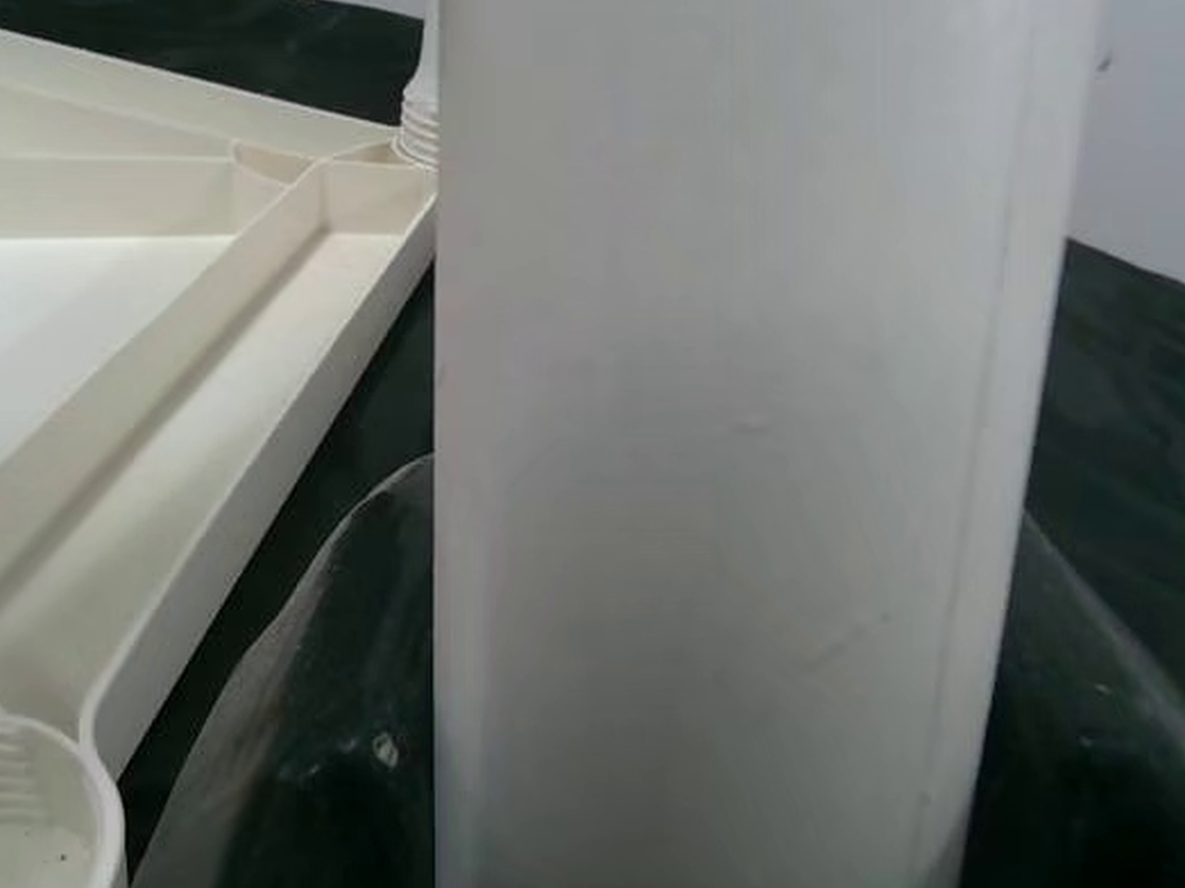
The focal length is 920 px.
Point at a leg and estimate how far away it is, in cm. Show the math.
Location: (748, 415)
Edge pixels: (435, 388), (1038, 394)
Apparent size = √((1038 - 435)² + (394 - 388)²) = 603 px
Physical size ≈ 3.8 cm
Distance from the camera = focal length × physical size / apparent size = 920 × 3.8 / 603 = 5.8 cm
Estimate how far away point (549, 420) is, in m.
0.056
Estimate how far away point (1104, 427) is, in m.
0.395
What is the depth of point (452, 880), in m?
0.061
